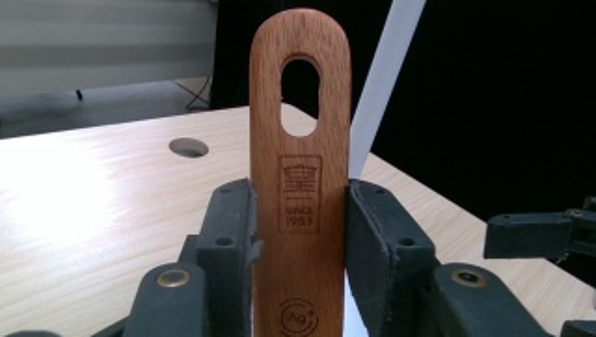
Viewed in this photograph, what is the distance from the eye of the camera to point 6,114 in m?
1.634

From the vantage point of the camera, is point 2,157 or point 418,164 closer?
point 2,157

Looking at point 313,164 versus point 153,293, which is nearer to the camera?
point 153,293

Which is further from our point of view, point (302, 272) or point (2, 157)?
point (2, 157)

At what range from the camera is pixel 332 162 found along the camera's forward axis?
95mm

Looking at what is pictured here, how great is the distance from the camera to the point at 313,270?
0.306 ft

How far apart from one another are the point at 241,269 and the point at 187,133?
0.483m

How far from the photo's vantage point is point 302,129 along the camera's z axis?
2.056 feet

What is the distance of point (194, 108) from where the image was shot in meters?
2.175

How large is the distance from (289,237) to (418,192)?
0.474 m

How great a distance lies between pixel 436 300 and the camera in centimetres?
6.7

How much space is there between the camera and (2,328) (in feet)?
0.793

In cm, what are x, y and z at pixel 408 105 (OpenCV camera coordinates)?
(26.7, -15.3, 102.1)

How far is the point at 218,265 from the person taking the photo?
0.071m

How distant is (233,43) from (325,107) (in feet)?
4.720

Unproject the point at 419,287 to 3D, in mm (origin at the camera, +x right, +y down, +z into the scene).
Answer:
(22, 22, 74)

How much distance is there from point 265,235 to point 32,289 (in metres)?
0.268

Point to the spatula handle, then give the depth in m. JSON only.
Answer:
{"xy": [300, 196], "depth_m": 0.092}
